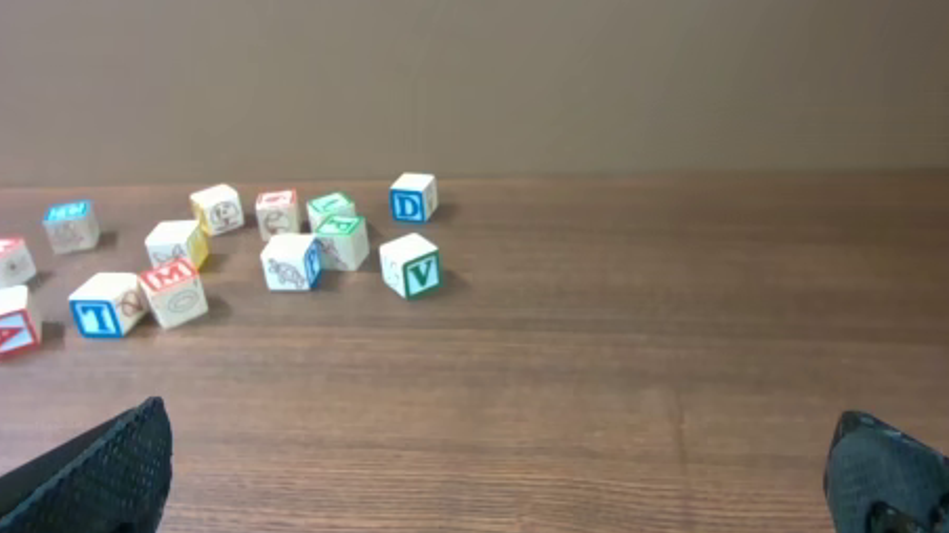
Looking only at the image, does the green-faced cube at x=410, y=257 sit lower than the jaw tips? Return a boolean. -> False.
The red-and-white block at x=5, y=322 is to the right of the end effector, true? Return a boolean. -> false
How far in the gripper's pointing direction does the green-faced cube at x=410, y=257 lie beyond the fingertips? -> Projected onto the approach axis, the distance from the fingertips to the green-faced cube at x=410, y=257 comes to 32.1 centimetres.
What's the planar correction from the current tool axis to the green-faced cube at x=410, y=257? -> Aligning the claw with the green-faced cube at x=410, y=257 in the gripper frame takes 6.1 centimetres left and 15.5 centimetres down.
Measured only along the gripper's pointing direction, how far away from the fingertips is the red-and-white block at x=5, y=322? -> The approach depth from the fingertips to the red-and-white block at x=5, y=322 is about 27.1 centimetres.
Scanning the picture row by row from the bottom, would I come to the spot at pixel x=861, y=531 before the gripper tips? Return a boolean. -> True.
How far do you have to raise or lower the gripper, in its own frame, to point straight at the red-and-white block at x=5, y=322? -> The up/down offset of the red-and-white block at x=5, y=322 from the tool axis, in the tool frame, is 17.4 centimetres down.
